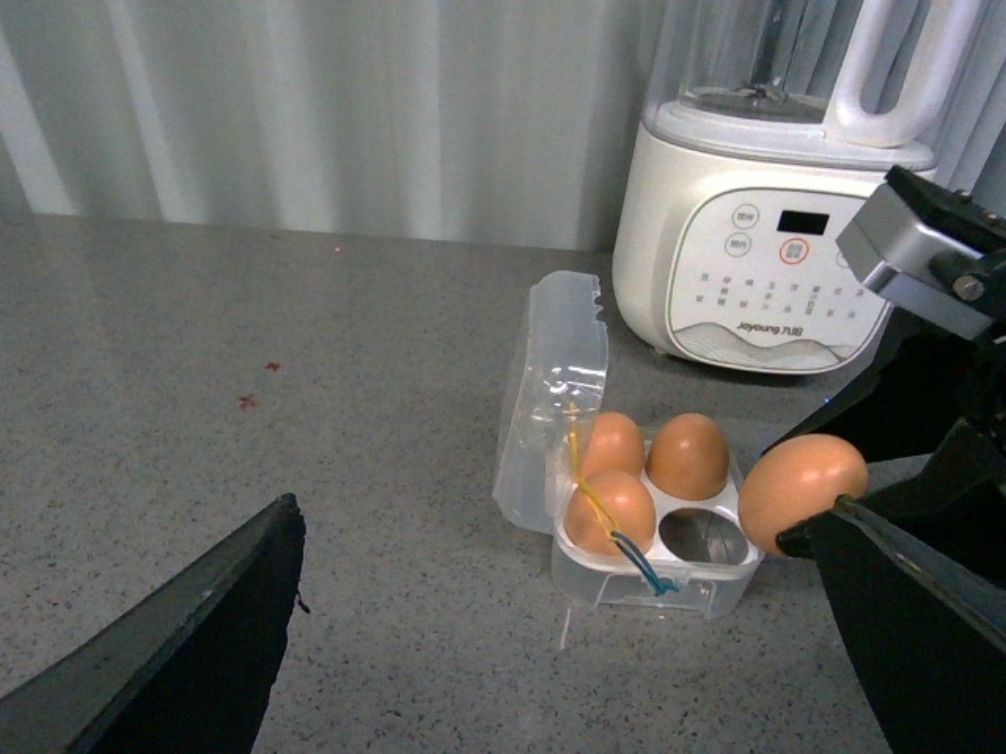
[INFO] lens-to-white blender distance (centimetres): 40.5
